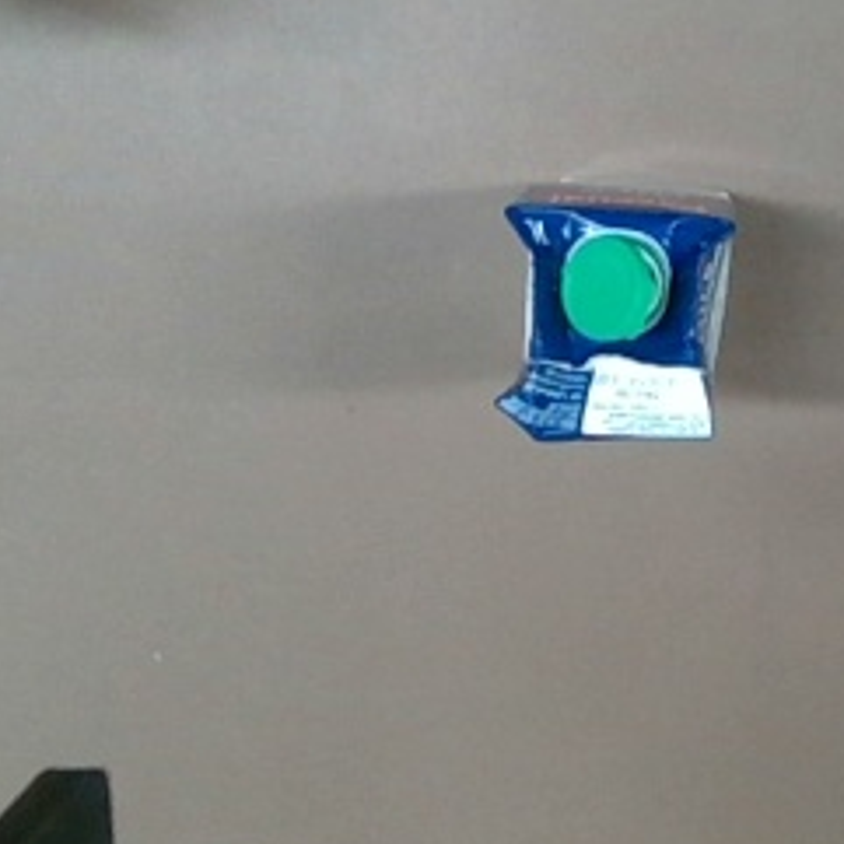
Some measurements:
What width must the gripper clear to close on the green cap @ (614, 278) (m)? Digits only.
0.031
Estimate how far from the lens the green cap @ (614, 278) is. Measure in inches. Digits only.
15.7
